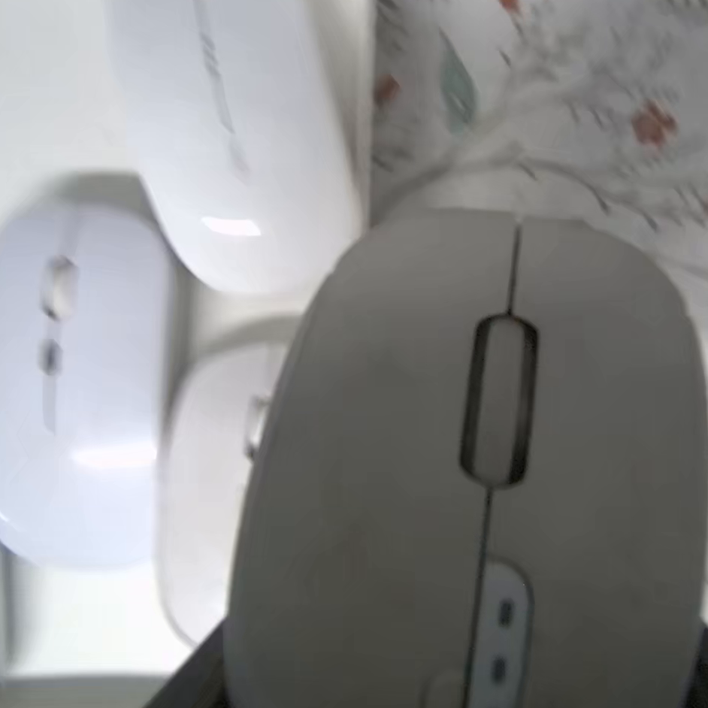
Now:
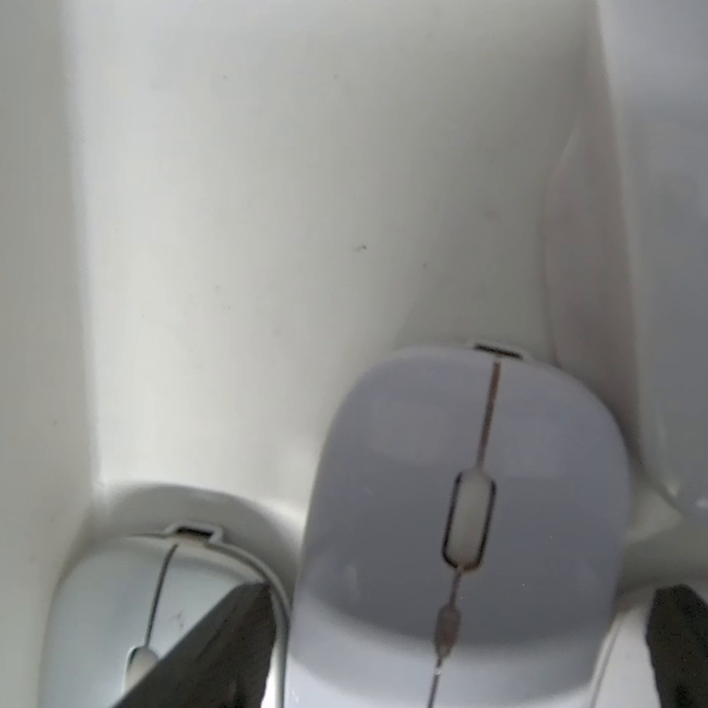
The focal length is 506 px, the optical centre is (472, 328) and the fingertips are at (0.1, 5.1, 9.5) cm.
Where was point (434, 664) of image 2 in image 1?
[44, 373]
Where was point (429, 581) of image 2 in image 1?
[37, 323]
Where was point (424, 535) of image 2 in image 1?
[31, 293]
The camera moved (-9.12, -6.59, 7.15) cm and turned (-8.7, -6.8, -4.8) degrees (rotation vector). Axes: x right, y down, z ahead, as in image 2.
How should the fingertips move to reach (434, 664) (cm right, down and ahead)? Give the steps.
Match in image 1: (44, 373)
Lens distortion: small
With the camera's turn undone = (44, 373) rotated by (8.7, 6.8, 4.8) degrees = (138, 265)
Shift in y = 265 - 664 = -399 px
Pixels from centre = 265 - 328 = -63 px
Depth = (focal length · move down - pixels from centre · move ahead) / shift = (506 · (-6.59) - (-63) · 7.15) / (-399) = (-3334.54 - (-450.45)) / (-399) = -2884.09 / (-399) = 7.2 cm
Right of the camera ≈ -0.5 cm
Down from the camera ≈ 4.5 cm
Offset = (right, down, depth) - fingertips = (-0.5, 4.5, 7.2) - (0.1, 5.1, 9.5) = (-0.6, -0.6, -2.3) cm
Is that point where the fingertips would close? maybe
